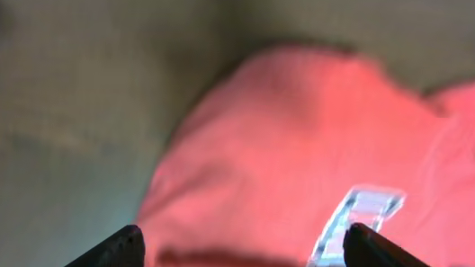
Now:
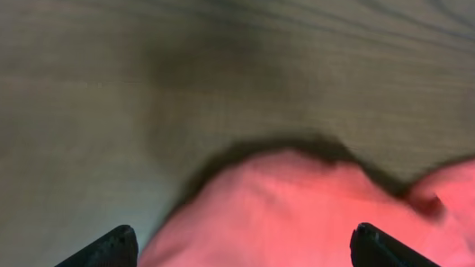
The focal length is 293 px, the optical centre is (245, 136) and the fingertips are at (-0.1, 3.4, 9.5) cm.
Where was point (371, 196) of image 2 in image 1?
[390, 97]
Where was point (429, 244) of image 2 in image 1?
[438, 147]
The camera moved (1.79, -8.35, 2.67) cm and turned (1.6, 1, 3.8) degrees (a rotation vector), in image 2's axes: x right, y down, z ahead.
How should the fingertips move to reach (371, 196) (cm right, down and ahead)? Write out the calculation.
In image 1: (390, 97)
Lens distortion: small
Corrected for the turn = (390, 97) rotated by (-1.6, -1, -3.8) degrees = (381, 96)
Parallax in y = 96 - 196 = -100 px
Pixels from centre = 96 - 136 = -40 px
Depth = (focal length · move down - pixels from centre · move ahead) / parallax = (293 · (-8.35) - (-40) · 2.67) / (-100) = (-2446.55 - (-106.8)) / (-100) = -2339.75 / (-100) = 23.4 cm
Right of the camera = (x - centre x) · depth / focal length = (371 - 245) · 23.4 / 293 = 10.1 cm
Down from the camera = (y - centre y) · depth / focal length = (196 - 136) · 23.4 / 293 = 4.8 cm
From the fingertips = (right, down, depth) - fingertips = (10.1, 4.8, 23.4) - (-0.1, 3.4, 9.5) = (10.2, 1.4, 13.9) cm
Between the fingers? no
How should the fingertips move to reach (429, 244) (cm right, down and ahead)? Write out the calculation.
In image 1: (438, 147)
Lens distortion: small
Corrected for the turn = (438, 147) rotated by (-1.6, -1, -3.8) degrees = (431, 143)
Parallax in y = 143 - 244 = -101 px
Pixels from centre = 143 - 136 = 7 px
Depth = (focal length · move down - pixels from centre · move ahead) / parallax = (293 · (-8.35) - 7 · 2.67) / (-101) = (-2446.55 - 18.69) / (-101) = -2465.24 / (-101) = 24.4 cm
Right of the camera ≈ 15.5 cm
Down from the camera ≈ 9.2 cm
From the fingertips = (right, down, depth) - fingertips = (15.5, 9.2, 24.4) - (-0.1, 3.4, 9.5) = (15.6, 5.8, 14.9) cm
Between the fingers? no
